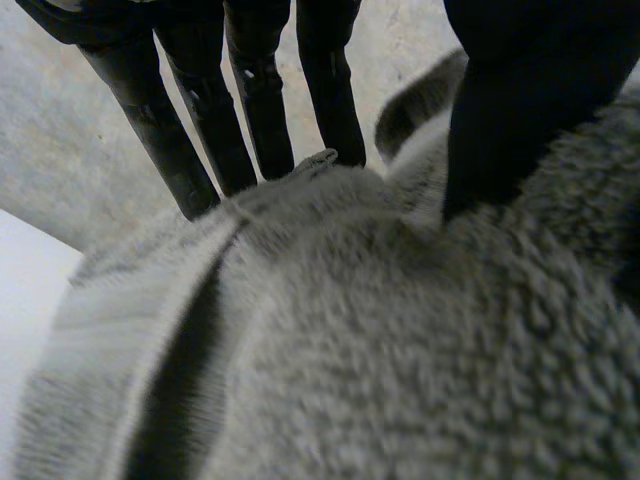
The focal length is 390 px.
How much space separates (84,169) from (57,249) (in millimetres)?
90

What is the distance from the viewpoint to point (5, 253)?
1.236ft

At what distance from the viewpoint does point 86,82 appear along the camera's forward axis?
16.19 inches

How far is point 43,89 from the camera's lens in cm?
40.6

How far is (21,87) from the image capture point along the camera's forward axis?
40.2 centimetres

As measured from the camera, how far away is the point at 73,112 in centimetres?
41.2

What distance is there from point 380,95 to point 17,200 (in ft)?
1.360

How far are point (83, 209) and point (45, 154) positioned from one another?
2.67 inches

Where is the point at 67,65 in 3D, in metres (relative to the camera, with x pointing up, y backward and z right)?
(0.186, -0.407, -0.265)

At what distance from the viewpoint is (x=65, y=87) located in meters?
0.409

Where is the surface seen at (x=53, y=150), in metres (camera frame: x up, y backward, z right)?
(0.099, -0.413, -0.284)

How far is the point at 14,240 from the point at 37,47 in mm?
200

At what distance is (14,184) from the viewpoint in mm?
410

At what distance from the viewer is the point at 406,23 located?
45.7 centimetres

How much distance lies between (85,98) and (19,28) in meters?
0.088

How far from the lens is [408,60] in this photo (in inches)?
18.17

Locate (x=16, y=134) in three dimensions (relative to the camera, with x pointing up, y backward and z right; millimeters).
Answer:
(114, -406, -318)
